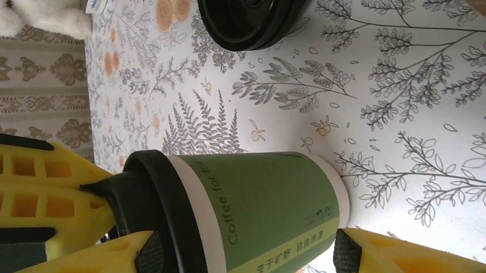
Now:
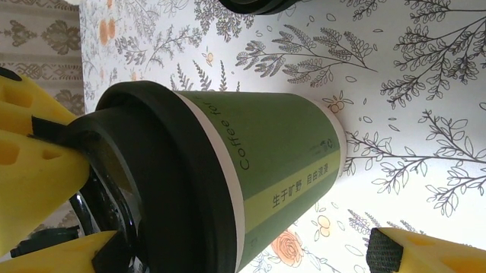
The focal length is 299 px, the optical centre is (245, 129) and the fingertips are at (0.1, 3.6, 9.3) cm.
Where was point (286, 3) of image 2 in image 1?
[273, 40]
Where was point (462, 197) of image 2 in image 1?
[438, 208]
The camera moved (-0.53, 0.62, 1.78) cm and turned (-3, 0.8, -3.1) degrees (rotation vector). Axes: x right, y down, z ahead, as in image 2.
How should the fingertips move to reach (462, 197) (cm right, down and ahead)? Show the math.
Match in image 1: (438, 208)
Lens distortion: small
With the camera's turn undone = (438, 208) rotated by (3, -0.8, 3.1) degrees = (426, 201)
Disparity in x = 426 - 462 = -36 px
Pixels from centre = 426 - 245 = 181 px
Depth = (focal length * move right - pixels from centre * move ahead) / disparity = (299 * (-0.53) - 181 * 1.78) / (-36) = (-158.47 - 322.18) / (-36) = -480.65 / (-36) = 13.4 cm
Right of the camera: about 9.9 cm
Down from the camera: about 3.1 cm
From the fingertips = (right, down, depth) - fingertips = (9.9, 3.1, 13.4) - (0.1, 3.6, 9.3) = (9.8, -0.5, 4.1) cm
Is that point where the fingertips would close? no
